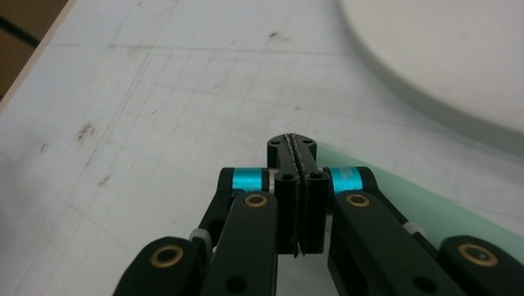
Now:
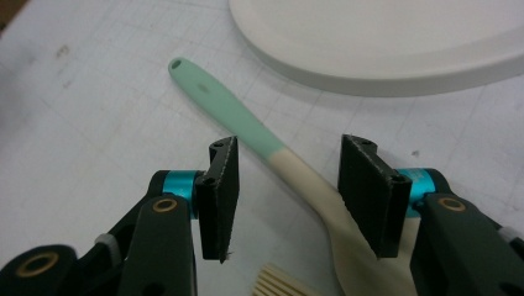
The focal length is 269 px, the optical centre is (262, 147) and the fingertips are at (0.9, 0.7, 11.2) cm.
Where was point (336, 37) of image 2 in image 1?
out of view
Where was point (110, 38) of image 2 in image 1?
[154, 110]
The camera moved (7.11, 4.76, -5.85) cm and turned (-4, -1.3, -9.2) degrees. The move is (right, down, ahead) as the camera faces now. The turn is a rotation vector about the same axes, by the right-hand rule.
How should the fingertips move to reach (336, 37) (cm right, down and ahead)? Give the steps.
In image 1: out of view, so can't triangulate
Depth by eye: about 11.9 cm
Right of the camera = (x - centre x) * depth / focal length = (336 - 262) * 11.9 / 269 = 3.3 cm
Down from the camera = (y - centre y) * depth / focal length = (37 - 147) * 11.9 / 269 = -4.9 cm
Offset = (right, down, depth) - fingertips = (3.3, -4.9, 11.9) - (0.9, 0.7, 11.2) = (2.4, -5.6, 0.7) cm
Between the fingers? no
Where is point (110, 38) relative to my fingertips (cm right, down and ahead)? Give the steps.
In image 1: (154, 110)
Lens distortion: small
Without the rotation = (154, 110) rotated by (4, 1.3, 9.2) degrees = (168, 75)
Parallax in x = 168 - 110 = 58 px
Pixels from centre = 168 - 262 = -94 px
Depth = (focal length * move right - pixels from centre * move ahead) / parallax = (269 * 7.11 - (-94) * (-5.85)) / 58 = (1912.59 - 549.9) / 58 = 1362.69 / 58 = 23.5 cm
Right of the camera = (x - centre x) * depth / focal length = (110 - 262) * 23.5 / 269 = -13.3 cm
Down from the camera = (y - centre y) * depth / focal length = (38 - 147) * 23.5 / 269 = -9.5 cm
Offset = (right, down, depth) - fingertips = (-13.3, -9.5, 23.5) - (0.9, 0.7, 11.2) = (-14.2, -10.2, 12.3) cm
Between the fingers? no
